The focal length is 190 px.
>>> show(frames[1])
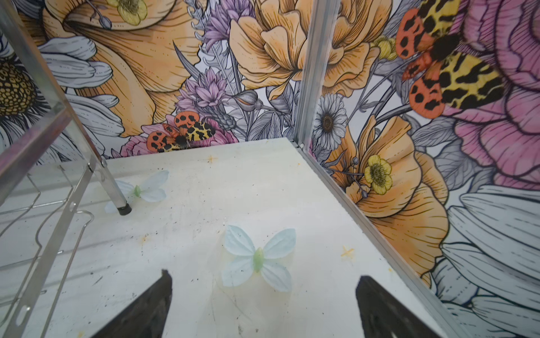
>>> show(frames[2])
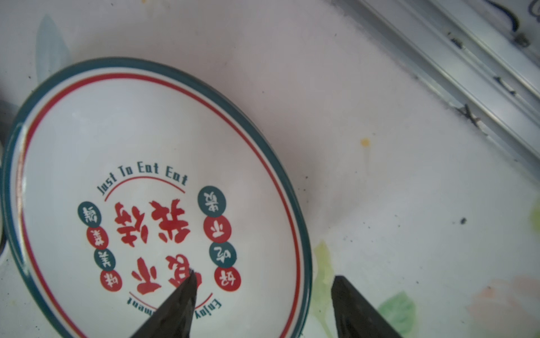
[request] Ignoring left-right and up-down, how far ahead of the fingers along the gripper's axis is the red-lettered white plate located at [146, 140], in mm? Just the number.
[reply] 50
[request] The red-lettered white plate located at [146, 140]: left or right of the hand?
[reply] left
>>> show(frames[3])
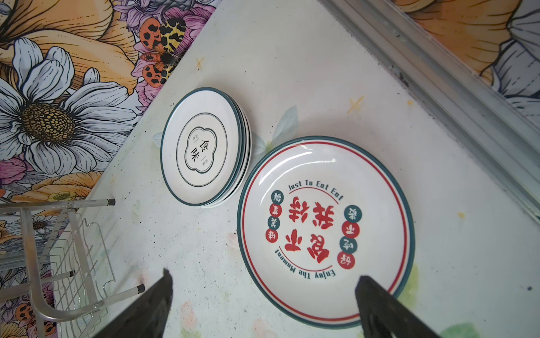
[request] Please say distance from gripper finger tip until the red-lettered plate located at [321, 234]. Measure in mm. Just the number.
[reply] 154
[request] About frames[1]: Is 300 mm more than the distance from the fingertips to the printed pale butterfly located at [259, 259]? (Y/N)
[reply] Y
